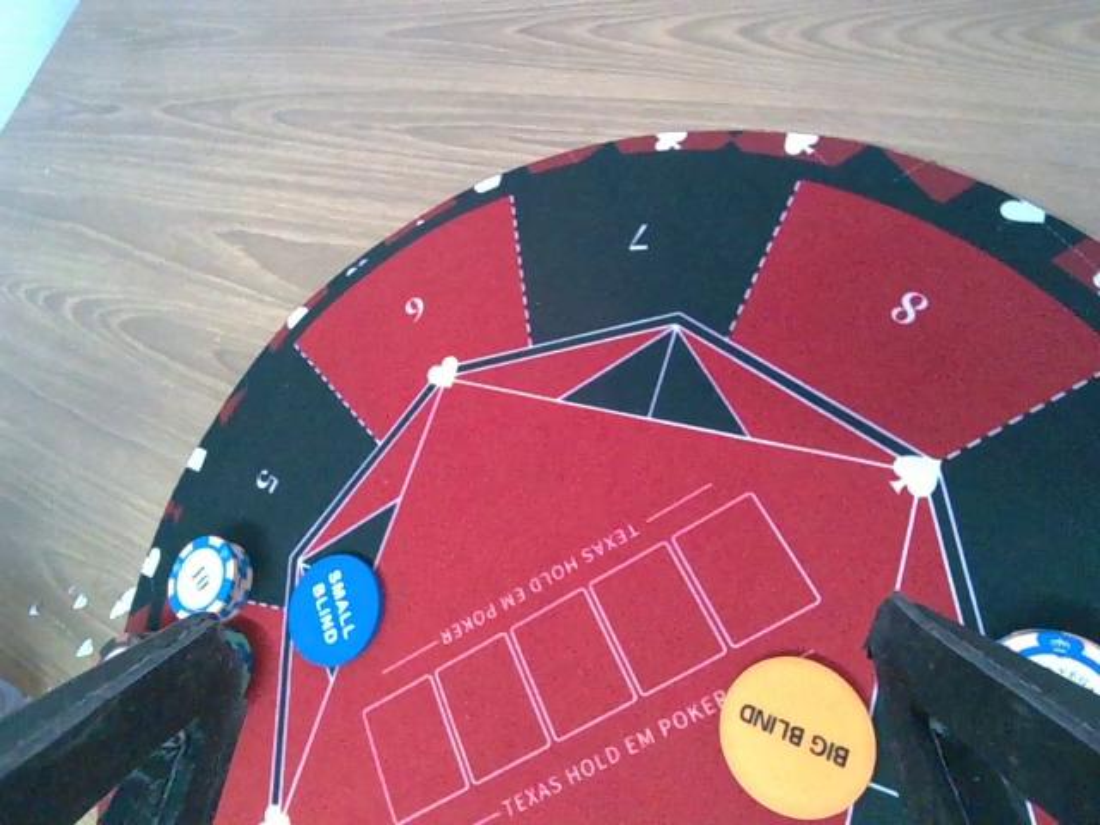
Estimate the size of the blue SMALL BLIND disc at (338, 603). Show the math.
True size: about 4.9 cm
Edge pixels: (311, 660), (361, 558)
Size in the image = sqrt((361 - 311)^2 + (660 - 558)^2) = 114 px
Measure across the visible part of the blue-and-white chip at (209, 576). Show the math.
True size: about 4.0 cm
Edge pixels: (171, 574), (252, 580)
Size in the image = sqrt((252 - 171)^2 + (580 - 574)^2) = 81 px
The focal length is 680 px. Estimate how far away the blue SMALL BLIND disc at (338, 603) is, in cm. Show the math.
Depth = focal length * true size / size in the image = 680 * 4.9 / 114 = 29.2 cm
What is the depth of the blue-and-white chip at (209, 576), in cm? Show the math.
Depth = focal length * true size / size in the image = 680 * 4.0 / 81 = 33.6 cm
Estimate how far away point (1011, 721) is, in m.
0.069
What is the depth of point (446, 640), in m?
0.278
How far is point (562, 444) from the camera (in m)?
0.288
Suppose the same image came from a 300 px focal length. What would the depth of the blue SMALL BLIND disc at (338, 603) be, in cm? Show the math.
Depth = focal length * true size / size in the image = 300 * 4.9 / 114 = 12.9 cm
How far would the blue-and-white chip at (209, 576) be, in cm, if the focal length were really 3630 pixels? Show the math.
Depth = focal length * true size / size in the image = 3630 * 4.0 / 81 = 179.3 cm
